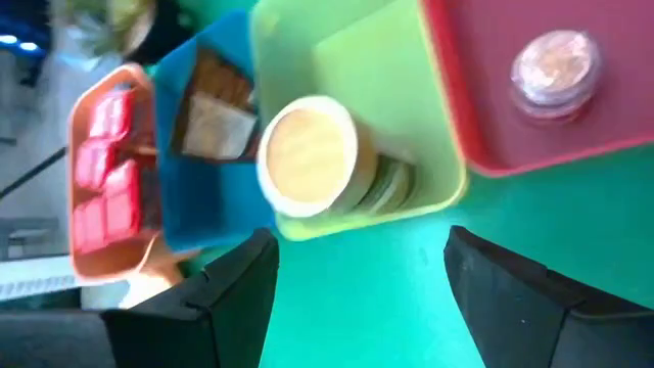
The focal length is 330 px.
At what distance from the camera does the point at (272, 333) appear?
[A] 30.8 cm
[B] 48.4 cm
[A]
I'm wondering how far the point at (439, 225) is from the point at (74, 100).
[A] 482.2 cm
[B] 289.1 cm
[B]
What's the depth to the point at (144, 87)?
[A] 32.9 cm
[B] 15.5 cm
[A]
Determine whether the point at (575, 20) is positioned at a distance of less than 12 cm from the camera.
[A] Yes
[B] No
[B]
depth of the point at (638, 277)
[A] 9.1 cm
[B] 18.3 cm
[B]
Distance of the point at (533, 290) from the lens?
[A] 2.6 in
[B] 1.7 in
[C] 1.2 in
[A]
